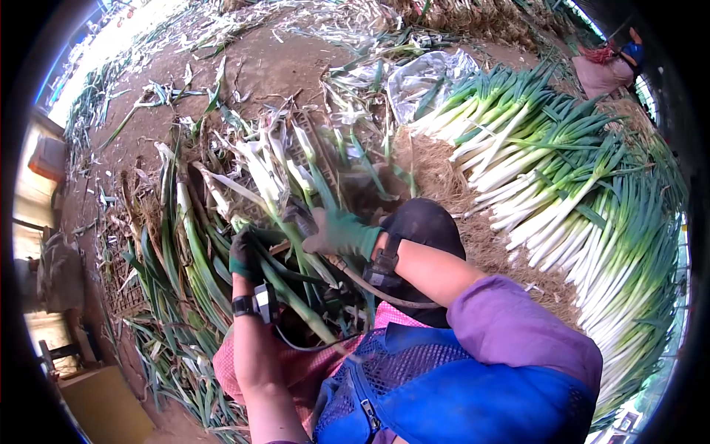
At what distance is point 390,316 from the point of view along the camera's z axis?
465mm

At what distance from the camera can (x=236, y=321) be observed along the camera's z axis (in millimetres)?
341

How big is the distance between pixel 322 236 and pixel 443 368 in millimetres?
281

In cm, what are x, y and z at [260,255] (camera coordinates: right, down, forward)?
(-19.3, 5.4, 41.2)

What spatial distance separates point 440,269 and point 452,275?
2.2 cm

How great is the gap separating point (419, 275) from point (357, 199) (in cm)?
56.9

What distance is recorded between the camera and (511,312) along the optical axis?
0.667ft

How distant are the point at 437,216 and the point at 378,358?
0.262 meters

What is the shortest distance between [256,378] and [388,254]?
301mm

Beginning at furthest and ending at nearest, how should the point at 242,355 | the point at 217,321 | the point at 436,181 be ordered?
the point at 436,181 > the point at 217,321 > the point at 242,355

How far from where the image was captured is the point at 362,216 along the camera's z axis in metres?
0.847

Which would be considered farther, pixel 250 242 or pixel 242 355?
pixel 250 242

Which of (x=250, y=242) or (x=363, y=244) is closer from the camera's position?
(x=363, y=244)

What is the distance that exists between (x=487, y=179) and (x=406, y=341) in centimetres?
63.8

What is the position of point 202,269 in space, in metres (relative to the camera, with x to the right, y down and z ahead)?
(-0.406, 0.108, 0.478)

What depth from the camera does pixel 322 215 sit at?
41.3cm

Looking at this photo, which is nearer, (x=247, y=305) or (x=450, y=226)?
(x=247, y=305)

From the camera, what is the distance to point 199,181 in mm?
557

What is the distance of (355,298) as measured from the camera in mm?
754

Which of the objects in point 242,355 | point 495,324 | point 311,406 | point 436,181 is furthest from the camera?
point 436,181

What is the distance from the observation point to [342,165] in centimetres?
87.6

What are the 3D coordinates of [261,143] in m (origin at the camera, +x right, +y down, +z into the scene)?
(-0.281, -0.241, 0.579)

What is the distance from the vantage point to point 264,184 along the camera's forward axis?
54.7 centimetres
